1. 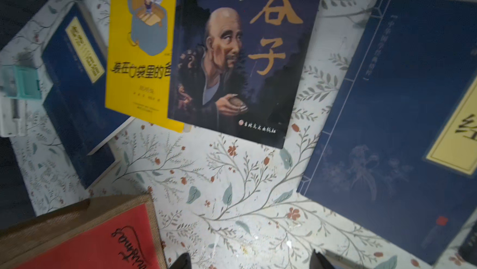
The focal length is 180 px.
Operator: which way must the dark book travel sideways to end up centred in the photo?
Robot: left
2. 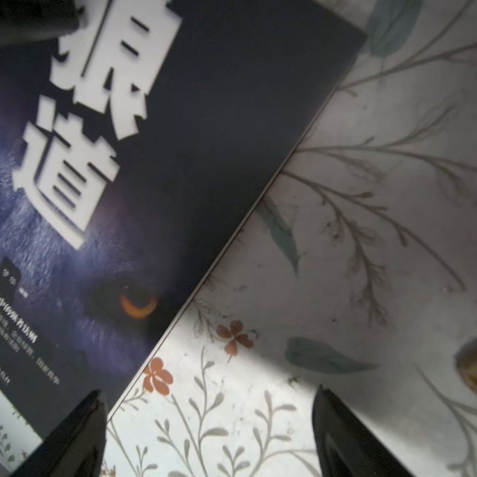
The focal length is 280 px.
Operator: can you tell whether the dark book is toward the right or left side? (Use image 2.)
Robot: left
